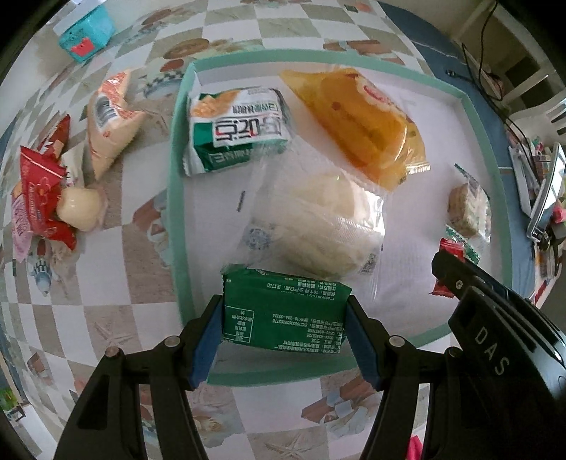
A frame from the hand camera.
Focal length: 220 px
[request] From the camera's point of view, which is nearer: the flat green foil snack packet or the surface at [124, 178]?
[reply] The flat green foil snack packet is closer.
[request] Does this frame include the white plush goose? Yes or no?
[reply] No
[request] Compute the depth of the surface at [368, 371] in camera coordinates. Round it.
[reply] Close to 7 cm.
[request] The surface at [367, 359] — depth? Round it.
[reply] Roughly 7 cm.
